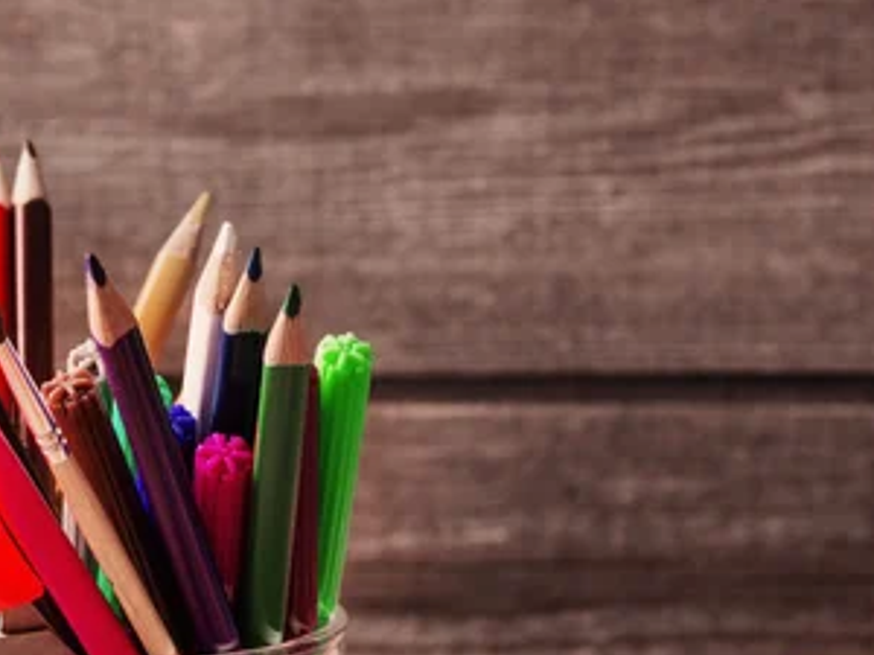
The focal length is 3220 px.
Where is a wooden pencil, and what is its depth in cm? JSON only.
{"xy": [275, 478], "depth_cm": 58.9}
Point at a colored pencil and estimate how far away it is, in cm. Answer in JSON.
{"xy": [97, 618], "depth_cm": 58.1}
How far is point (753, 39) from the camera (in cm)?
87.7
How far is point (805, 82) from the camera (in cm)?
87.9
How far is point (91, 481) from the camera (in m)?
0.576
